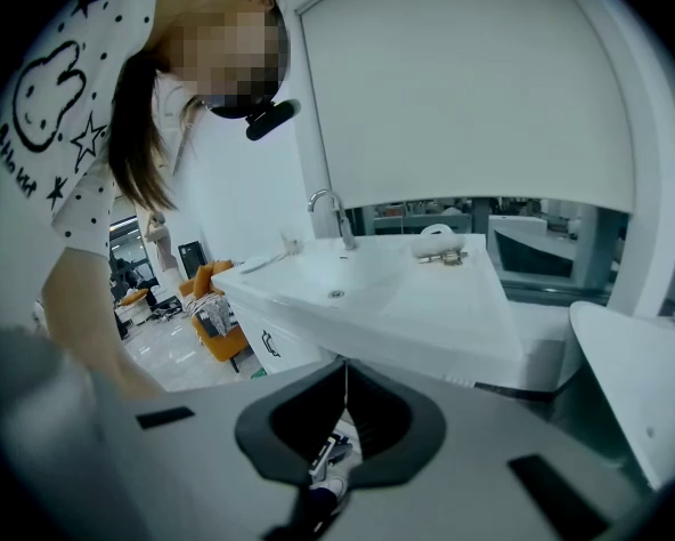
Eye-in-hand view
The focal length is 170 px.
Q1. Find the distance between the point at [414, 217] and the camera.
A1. 124.5 cm

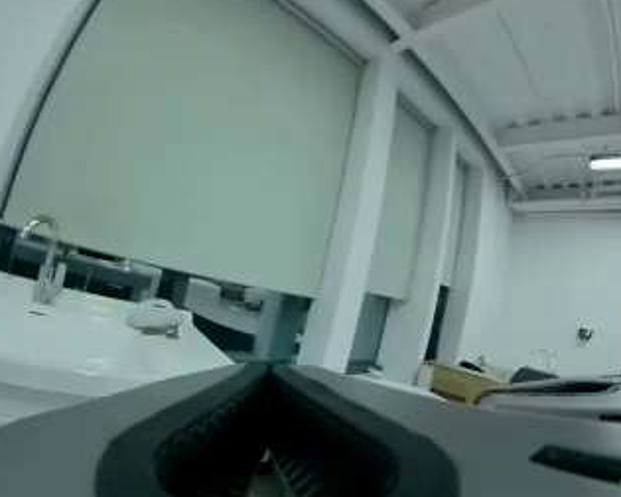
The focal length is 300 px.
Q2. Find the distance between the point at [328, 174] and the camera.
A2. 170.7 cm

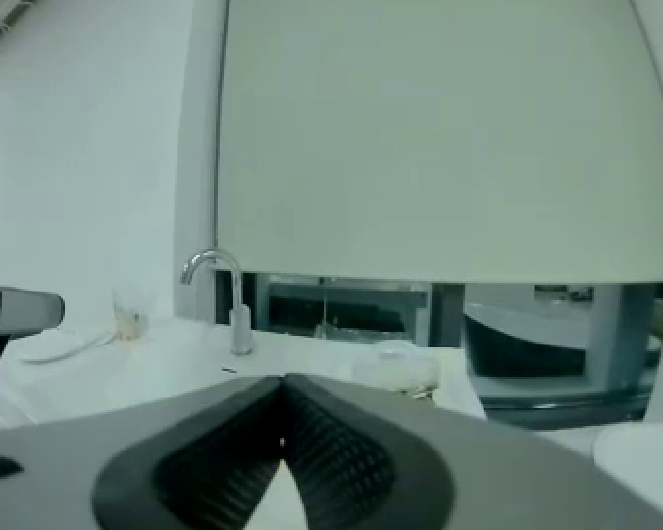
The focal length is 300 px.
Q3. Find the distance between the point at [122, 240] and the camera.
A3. 81.7 cm

